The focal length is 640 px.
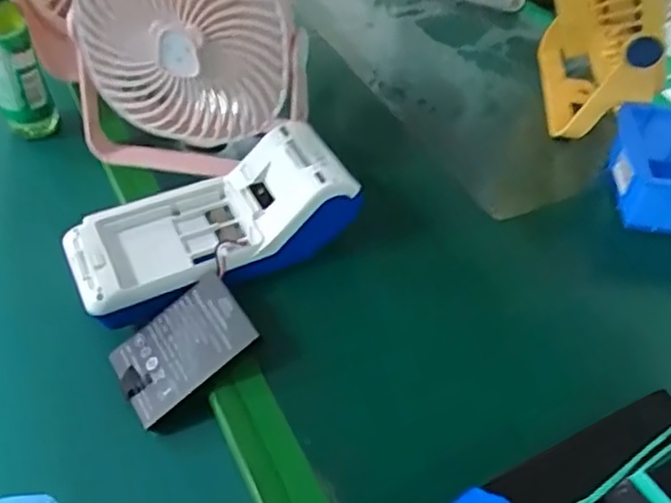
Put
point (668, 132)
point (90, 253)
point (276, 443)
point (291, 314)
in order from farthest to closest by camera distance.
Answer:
point (668, 132) > point (291, 314) > point (90, 253) > point (276, 443)

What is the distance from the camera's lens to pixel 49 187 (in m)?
0.602

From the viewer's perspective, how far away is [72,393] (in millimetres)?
737

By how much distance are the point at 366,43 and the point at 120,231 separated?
36.7cm

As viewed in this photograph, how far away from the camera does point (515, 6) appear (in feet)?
2.279

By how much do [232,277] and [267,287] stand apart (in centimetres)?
2.7

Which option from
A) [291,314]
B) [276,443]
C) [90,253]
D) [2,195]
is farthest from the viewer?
[2,195]

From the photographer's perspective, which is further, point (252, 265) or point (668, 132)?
point (668, 132)

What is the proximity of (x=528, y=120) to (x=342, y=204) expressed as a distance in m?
0.248

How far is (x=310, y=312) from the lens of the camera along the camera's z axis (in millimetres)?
460

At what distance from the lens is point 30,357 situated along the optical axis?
2.396 feet

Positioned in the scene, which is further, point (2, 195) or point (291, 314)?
point (2, 195)

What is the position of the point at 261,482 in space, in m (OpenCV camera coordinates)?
(-0.041, 0.128, 0.355)

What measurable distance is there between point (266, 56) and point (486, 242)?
20.8 centimetres

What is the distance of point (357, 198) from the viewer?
0.431 m

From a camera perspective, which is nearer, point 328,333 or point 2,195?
point 328,333

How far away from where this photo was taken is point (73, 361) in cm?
72.9

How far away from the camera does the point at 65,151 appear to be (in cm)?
56.1

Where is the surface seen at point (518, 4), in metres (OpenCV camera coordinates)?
(0.198, -0.268, 0.697)

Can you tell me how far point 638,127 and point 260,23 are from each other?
31.2cm

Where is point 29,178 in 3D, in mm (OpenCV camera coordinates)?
(-285, -68, 598)

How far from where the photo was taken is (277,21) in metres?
0.432

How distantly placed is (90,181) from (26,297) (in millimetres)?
192
